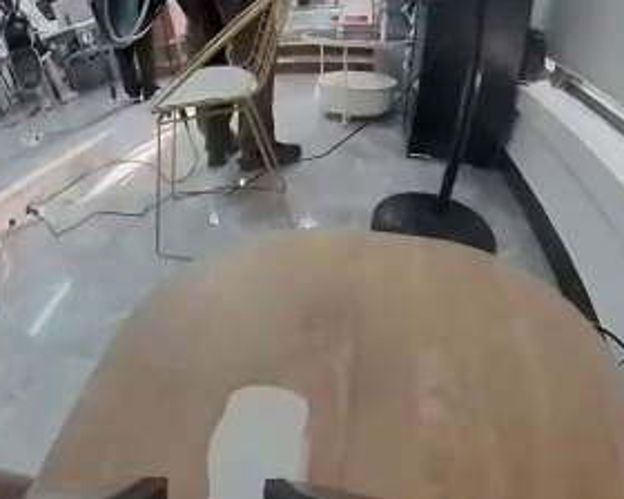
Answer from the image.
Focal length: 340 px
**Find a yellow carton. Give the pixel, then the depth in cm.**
The camera can't see the yellow carton from here.

